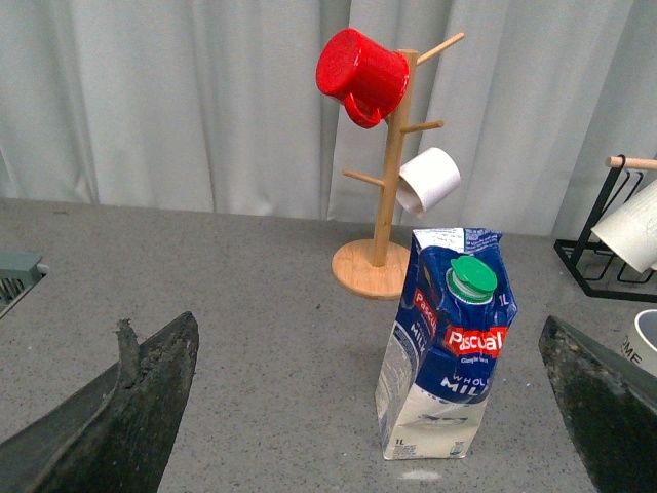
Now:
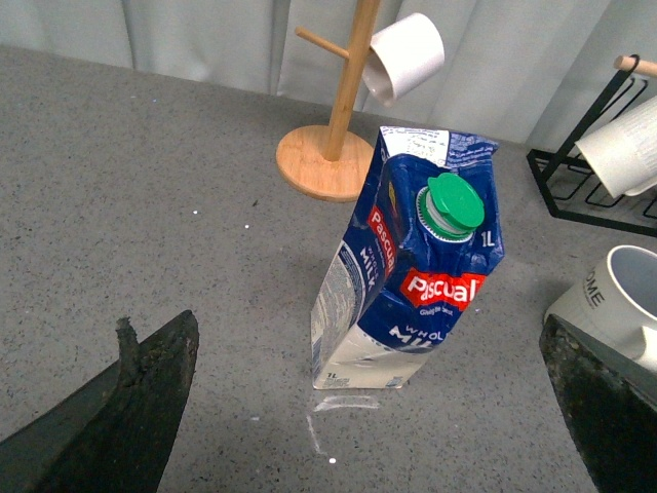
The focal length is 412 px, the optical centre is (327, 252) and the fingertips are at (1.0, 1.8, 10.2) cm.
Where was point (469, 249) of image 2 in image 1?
[491, 308]
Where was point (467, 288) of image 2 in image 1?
[495, 338]
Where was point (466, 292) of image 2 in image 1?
[495, 342]
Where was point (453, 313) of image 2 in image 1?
[488, 361]
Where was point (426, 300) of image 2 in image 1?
[464, 350]
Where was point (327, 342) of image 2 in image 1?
[392, 411]
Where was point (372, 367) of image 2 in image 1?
[433, 428]
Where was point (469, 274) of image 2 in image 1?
[494, 328]
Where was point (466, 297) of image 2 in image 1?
[495, 346]
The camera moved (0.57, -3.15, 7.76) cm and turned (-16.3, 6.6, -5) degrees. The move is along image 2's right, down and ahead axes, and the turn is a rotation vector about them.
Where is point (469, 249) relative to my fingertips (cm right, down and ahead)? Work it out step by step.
Same point in image 1: (491, 308)
Lens distortion: small
Corrected for the turn = (491, 308) rotated by (16.3, -6.6, 5) degrees = (438, 202)
Shift in y = 202 - 249 = -47 px
Pixels from centre = 202 - 252 = -50 px
Depth = (focal length * move down - pixels from centre * move ahead) / shift = (412 * (-3.15) - (-50) * 7.76) / (-47) = (-1297.8 - (-388)) / (-47) = -909.8 / (-47) = 19.4 cm
Right of the camera = (x - centre x) * depth / focal length = (469 - 327) * 19.4 / 412 = 6.7 cm
Down from the camera = (y - centre y) * depth / focal length = (249 - 252) * 19.4 / 412 = -0.1 cm
Offset = (right, down, depth) - fingertips = (6.7, -0.1, 19.4) - (1.0, 1.8, 10.2) = (5.7, -1.9, 9.2) cm
Between the fingers? no
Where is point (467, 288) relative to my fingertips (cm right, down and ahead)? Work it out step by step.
Same point in image 1: (495, 338)
Lens distortion: small
Corrected for the turn = (495, 338) rotated by (16.3, -6.6, 5) degrees = (436, 230)
Shift in y = 230 - 288 = -58 px
Pixels from centre = 230 - 252 = -22 px
Depth = (focal length * move down - pixels from centre * move ahead) / shift = (412 * (-3.15) - (-22) * 7.76) / (-58) = (-1297.8 - (-170.72)) / (-58) = -1127.08 / (-58) = 19.4 cm
Right of the camera = (x - centre x) * depth / focal length = (467 - 327) * 19.4 / 412 = 6.6 cm
Down from the camera = (y - centre y) * depth / focal length = (288 - 252) * 19.4 / 412 = 1.7 cm
Offset = (right, down, depth) - fingertips = (6.6, 1.7, 19.4) - (1.0, 1.8, 10.2) = (5.6, -0.1, 9.2) cm
Between the fingers? no
